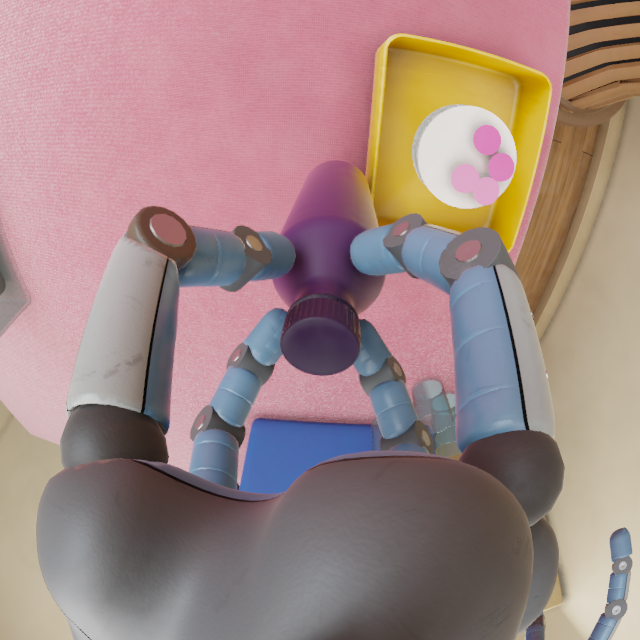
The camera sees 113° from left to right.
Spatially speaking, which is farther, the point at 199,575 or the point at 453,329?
the point at 453,329

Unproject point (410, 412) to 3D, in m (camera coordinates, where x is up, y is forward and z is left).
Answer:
(-0.047, 0.158, -0.046)

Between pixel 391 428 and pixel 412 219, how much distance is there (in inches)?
3.96

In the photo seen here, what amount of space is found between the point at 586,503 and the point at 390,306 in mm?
1311

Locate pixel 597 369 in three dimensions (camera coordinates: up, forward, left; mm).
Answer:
(-201, 971, -1125)

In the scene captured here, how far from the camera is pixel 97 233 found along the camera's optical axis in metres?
0.410

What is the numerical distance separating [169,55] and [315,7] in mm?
174

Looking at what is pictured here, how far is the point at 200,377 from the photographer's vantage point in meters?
0.607

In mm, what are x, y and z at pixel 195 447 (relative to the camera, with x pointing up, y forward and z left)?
(-59, 136, 58)

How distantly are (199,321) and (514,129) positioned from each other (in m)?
0.537

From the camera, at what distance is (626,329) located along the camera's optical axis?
82.4cm

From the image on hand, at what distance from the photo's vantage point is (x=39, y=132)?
0.972ft

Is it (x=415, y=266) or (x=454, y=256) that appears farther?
(x=415, y=266)

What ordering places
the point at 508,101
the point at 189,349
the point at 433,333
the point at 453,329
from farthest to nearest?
the point at 189,349
the point at 433,333
the point at 508,101
the point at 453,329

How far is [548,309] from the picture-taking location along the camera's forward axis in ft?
4.213

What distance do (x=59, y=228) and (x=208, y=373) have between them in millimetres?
386

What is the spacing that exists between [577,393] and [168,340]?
156.5 centimetres

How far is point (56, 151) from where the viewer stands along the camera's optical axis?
0.320 meters

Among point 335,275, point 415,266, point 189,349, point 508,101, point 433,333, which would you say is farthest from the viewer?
point 189,349

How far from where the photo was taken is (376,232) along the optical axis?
0.135 metres

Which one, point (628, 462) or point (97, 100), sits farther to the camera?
point (628, 462)

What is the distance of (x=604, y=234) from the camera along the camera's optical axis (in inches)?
36.73

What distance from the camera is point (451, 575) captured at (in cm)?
2.2
